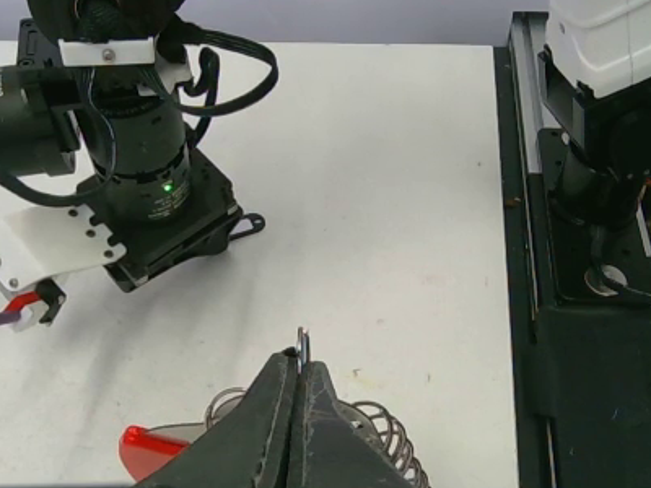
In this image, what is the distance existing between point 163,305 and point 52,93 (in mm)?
204

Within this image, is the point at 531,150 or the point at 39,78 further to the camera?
the point at 531,150

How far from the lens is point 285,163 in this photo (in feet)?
1.94

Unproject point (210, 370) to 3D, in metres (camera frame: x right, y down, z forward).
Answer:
(-0.081, 0.089, 0.446)

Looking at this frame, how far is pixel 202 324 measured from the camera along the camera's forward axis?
1.553ft

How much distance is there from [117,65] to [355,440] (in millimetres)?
253

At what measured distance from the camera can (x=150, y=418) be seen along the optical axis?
0.42 m

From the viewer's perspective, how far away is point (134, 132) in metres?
0.33

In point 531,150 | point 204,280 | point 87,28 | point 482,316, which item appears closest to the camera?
point 87,28

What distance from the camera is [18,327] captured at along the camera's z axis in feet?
1.23

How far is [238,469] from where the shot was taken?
0.08m

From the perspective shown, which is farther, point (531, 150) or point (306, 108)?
point (306, 108)

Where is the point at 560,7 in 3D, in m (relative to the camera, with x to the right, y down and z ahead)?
(0.135, -0.135, 0.379)

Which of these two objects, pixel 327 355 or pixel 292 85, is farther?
pixel 292 85

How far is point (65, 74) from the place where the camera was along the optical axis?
1.049 ft

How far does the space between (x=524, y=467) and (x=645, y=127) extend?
0.23 m

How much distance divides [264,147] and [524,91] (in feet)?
0.86

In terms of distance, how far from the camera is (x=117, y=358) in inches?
17.98

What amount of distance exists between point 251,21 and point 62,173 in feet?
1.58

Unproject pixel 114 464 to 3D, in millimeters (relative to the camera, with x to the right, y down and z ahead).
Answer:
(-136, 142, 400)

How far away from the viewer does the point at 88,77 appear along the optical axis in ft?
0.99

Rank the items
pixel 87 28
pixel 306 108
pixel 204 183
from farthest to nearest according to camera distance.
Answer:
pixel 306 108 → pixel 204 183 → pixel 87 28

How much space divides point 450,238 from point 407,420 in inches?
6.59
